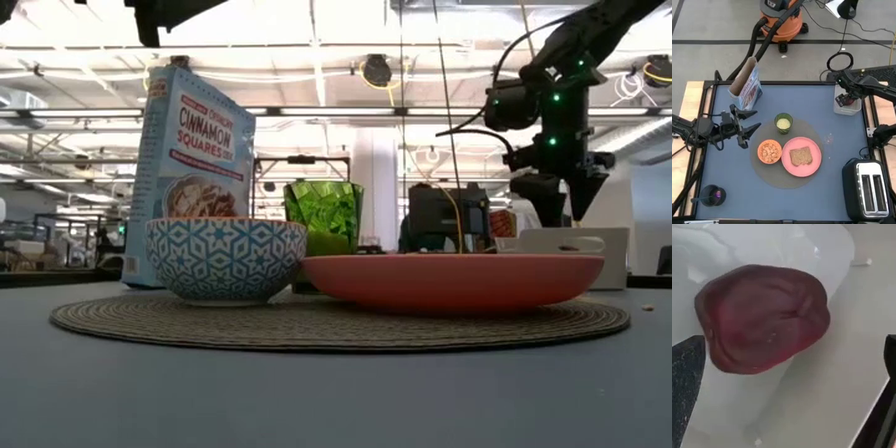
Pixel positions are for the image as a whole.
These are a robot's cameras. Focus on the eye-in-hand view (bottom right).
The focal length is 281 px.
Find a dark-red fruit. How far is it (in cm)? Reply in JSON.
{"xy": [761, 318], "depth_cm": 13.6}
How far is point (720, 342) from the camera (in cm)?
13.5
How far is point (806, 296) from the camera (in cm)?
14.5
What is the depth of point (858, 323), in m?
0.173
